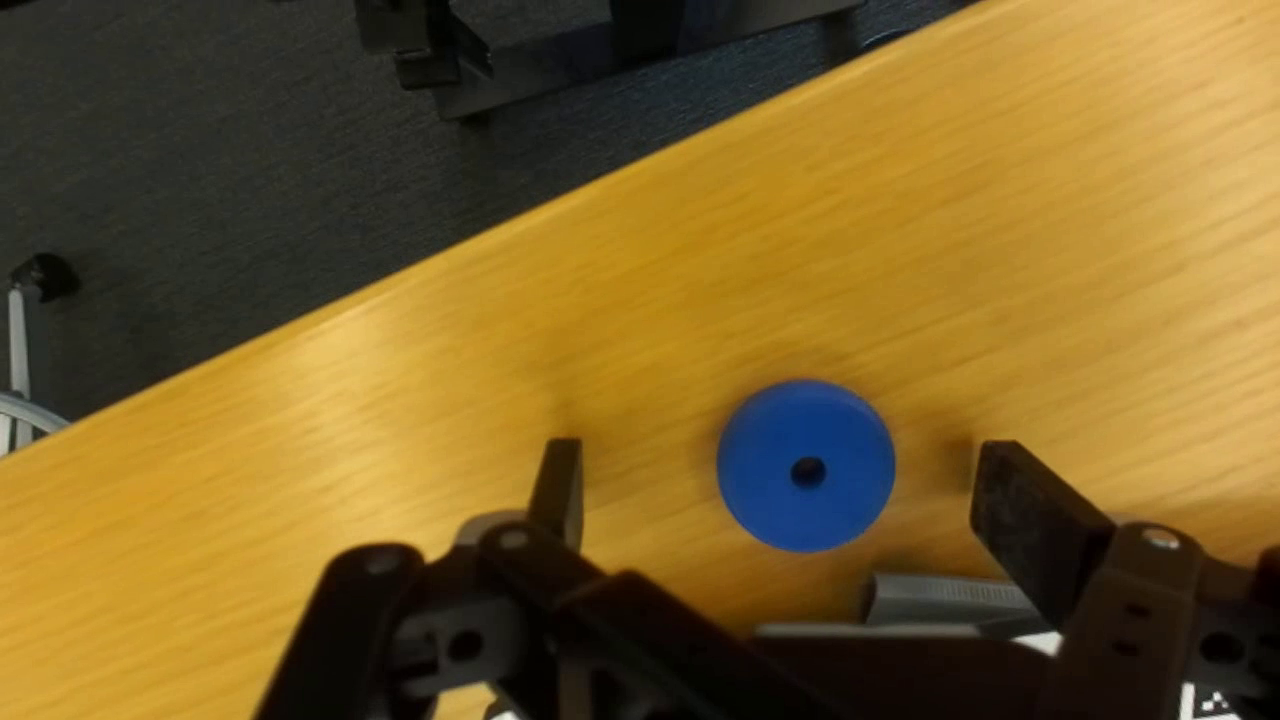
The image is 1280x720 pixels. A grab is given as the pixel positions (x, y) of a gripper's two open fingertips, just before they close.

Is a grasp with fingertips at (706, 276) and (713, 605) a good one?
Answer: No

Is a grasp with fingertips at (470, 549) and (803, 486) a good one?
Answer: No

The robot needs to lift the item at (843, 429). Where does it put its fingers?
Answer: [[681, 514], [916, 385]]

